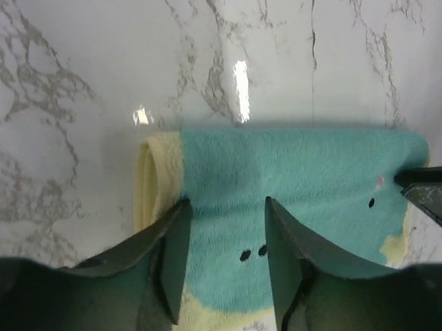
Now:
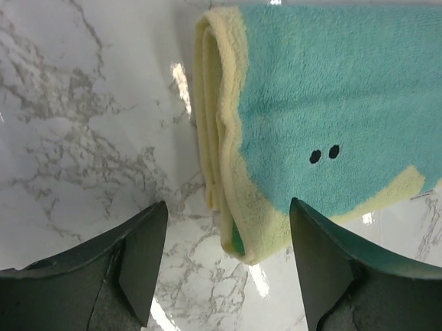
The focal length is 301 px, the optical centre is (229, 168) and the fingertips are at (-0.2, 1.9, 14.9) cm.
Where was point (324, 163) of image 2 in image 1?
[253, 260]
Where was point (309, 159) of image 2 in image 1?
[239, 258]
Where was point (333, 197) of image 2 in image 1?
[260, 291]
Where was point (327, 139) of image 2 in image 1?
[257, 241]
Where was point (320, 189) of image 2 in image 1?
[248, 284]
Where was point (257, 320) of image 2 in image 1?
out of view
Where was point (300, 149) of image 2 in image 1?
[231, 250]
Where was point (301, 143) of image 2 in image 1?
[232, 245]
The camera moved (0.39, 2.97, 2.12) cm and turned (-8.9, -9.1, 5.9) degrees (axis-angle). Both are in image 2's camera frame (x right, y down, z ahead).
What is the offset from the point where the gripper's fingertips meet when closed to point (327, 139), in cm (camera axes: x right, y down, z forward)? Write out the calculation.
Same point in image 1: (257, 241)
Lens distortion: small
Without the rotation = (257, 241) rotated by (8.9, 9.1, -5.9) degrees = (310, 189)
Parallax in y = 189 - 139 = 50 px
Pixels from centre = 189 - 168 = 21 px
Depth = (focal length * move down - pixels from centre * move ahead) / parallax = (301 * 2.97 - 21 * 2.12) / 50 = (893.97 - 44.52) / 50 = 849.45 / 50 = 17.0 cm
Right of the camera = (x - centre x) * depth / focal length = (327 - 229) * 17.0 / 301 = 5.5 cm
Down from the camera = (y - centre y) * depth / focal length = (139 - 168) * 17.0 / 301 = -1.6 cm
Offset = (right, down, depth) - fingertips = (5.5, -1.6, 17.0) - (-0.2, 1.9, 14.9) = (5.7, -3.5, 2.1) cm
Between the fingers? no
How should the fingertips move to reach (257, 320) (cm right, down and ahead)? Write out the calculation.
Same point in image 1: out of view, so can't triangulate
Depth: about 22.3 cm
Right of the camera = (x - centre x) * depth / focal length = (257 - 229) * 22.3 / 301 = 2.1 cm
Down from the camera = (y - centre y) * depth / focal length = (320 - 168) * 22.3 / 301 = 11.3 cm
Offset = (right, down, depth) - fingertips = (2.1, 11.3, 22.3) - (-0.2, 1.9, 14.9) = (2.3, 9.4, 7.4) cm
Between the fingers? no
